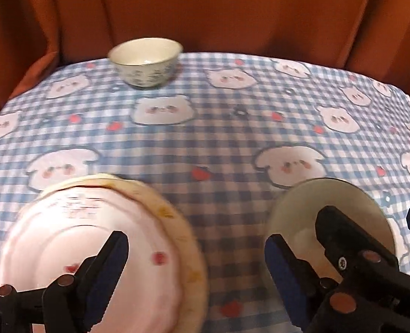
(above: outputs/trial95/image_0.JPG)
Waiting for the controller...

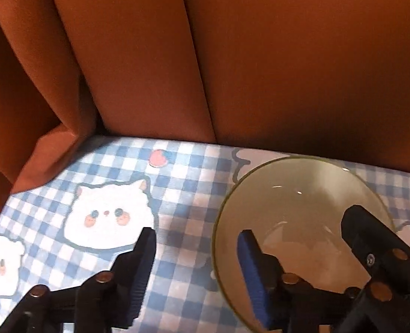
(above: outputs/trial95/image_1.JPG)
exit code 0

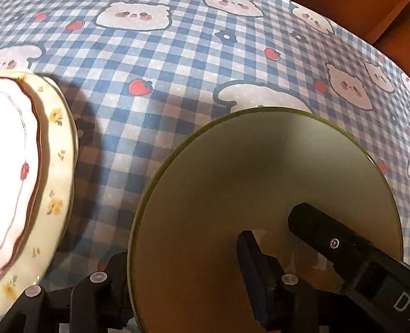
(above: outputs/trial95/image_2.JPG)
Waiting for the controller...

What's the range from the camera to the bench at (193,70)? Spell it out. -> Twenty-three centimetres
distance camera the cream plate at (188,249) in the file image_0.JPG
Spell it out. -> Eighteen centimetres
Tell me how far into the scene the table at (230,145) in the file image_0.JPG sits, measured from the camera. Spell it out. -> Thirty-two centimetres
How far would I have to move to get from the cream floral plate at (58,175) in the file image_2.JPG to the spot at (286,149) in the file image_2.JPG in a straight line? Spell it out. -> Thirteen centimetres
